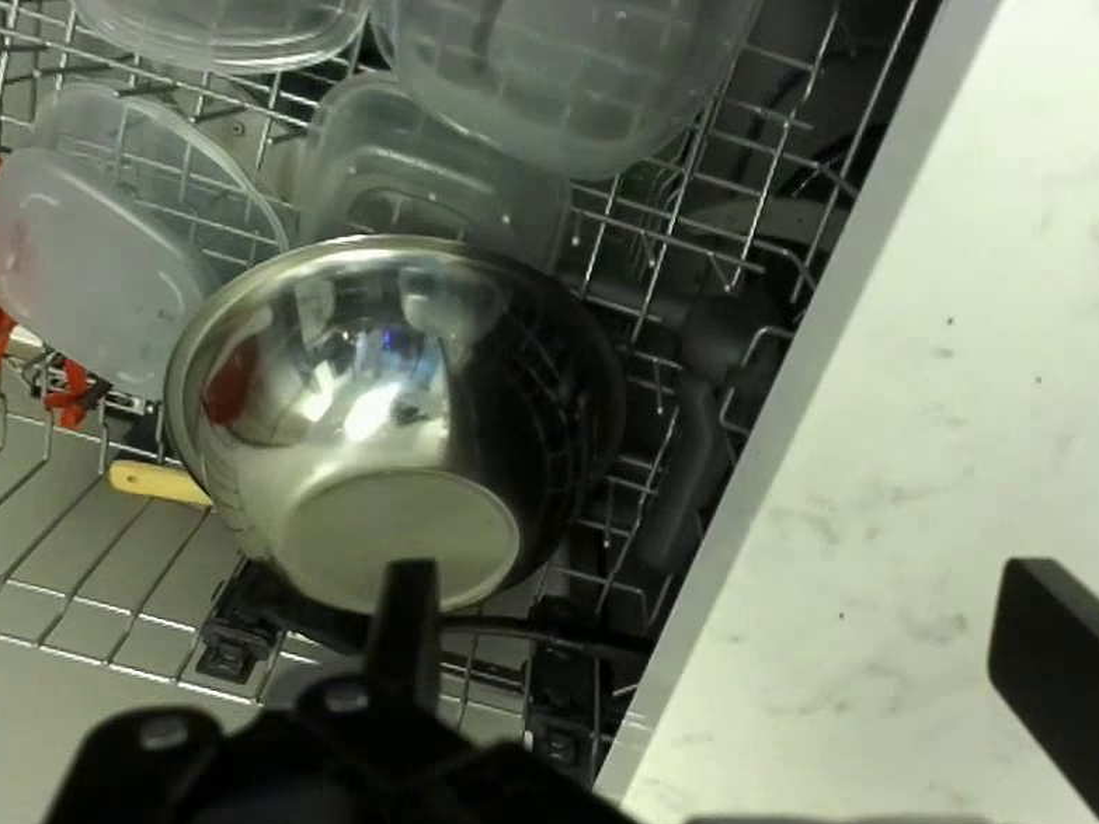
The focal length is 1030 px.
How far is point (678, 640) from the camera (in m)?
0.345
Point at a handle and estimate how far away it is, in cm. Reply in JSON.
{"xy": [141, 479], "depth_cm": 74.2}
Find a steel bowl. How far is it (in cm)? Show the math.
Location: (396, 390)
Opposite edges: (210, 298), (566, 524)
Apparent span = sqrt((566 - 210)^2 + (524 - 298)^2) = 422 px
Actual span ≈ 24.1 cm
Distance = focal length * actual span / apparent span = 1030 * 24.1 / 422 = 58.8 cm
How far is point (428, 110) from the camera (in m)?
0.528
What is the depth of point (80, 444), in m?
0.767
